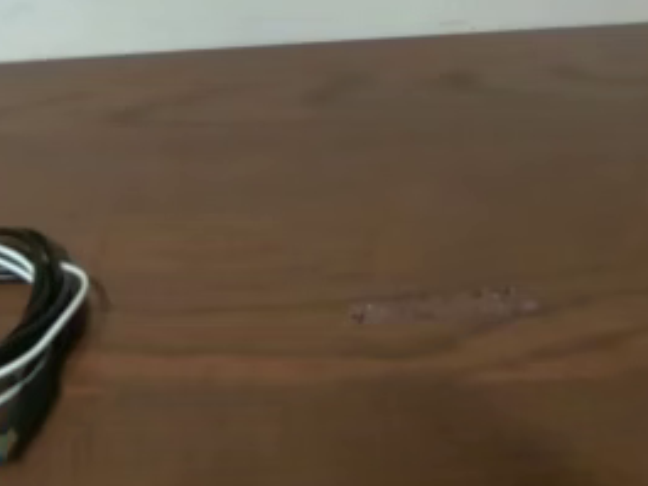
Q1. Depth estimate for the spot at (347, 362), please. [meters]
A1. Around 0.339 meters

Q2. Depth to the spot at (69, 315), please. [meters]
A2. Around 0.347 meters

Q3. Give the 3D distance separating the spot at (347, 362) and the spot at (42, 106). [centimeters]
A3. Around 32.5 centimeters

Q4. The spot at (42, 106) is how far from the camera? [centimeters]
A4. Around 54.3 centimeters

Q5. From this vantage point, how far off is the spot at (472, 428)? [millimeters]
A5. Around 310 millimeters

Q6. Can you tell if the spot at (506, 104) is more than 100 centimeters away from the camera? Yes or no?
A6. No

